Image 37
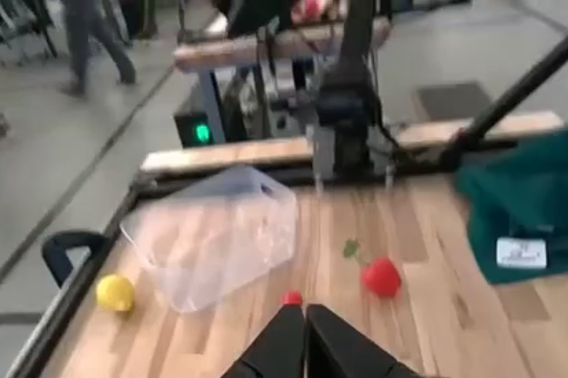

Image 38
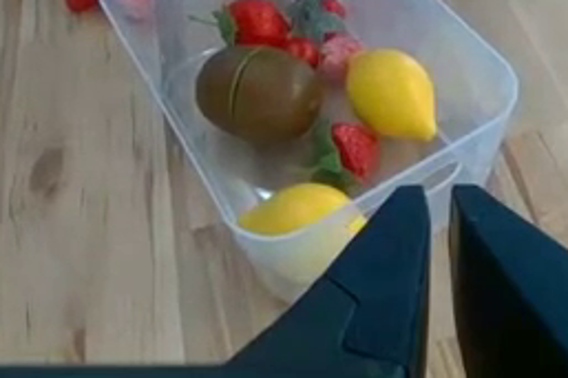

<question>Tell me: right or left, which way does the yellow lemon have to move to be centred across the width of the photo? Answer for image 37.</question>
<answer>right</answer>
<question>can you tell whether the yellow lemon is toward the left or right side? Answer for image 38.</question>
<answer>right</answer>
